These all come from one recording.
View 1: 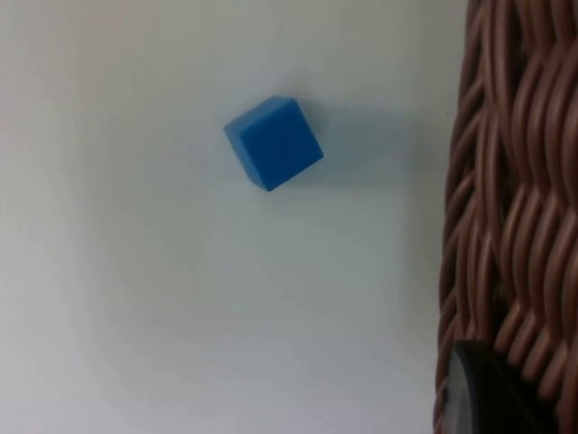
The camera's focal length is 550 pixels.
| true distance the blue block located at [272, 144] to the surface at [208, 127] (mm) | 35 |
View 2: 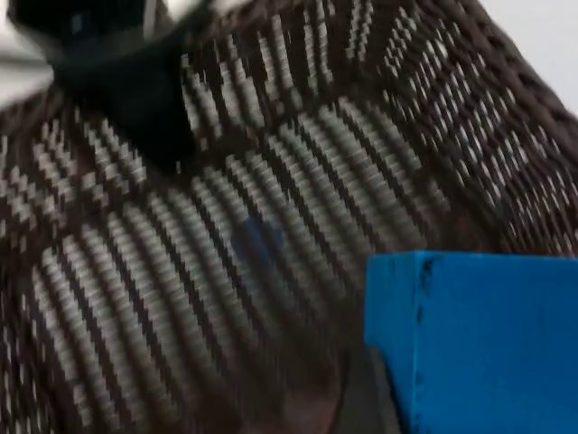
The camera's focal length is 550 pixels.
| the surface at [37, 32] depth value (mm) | 198 |
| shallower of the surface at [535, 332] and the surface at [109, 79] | surface at [535, 332] |
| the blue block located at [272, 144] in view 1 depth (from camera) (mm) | 237 |
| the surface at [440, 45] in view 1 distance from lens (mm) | 282 |
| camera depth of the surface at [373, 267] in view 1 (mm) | 296 |
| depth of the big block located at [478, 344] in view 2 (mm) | 95 |
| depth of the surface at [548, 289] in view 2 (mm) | 95 |
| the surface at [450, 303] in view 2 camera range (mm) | 95 |
